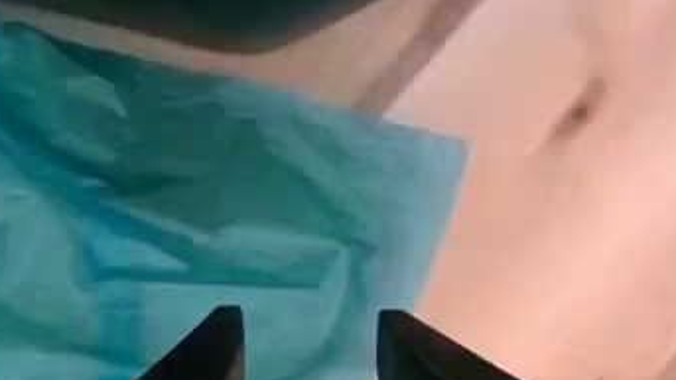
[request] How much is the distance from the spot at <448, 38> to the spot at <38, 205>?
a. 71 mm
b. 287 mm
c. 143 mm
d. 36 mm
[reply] c
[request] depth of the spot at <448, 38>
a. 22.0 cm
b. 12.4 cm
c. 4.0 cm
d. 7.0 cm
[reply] a
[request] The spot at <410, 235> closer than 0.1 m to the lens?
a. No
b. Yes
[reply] a
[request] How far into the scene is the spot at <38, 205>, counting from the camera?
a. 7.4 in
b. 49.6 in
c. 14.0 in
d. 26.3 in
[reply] a
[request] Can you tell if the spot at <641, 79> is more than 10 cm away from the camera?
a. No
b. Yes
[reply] b
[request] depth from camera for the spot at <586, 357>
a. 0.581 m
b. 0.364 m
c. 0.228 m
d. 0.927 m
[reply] c
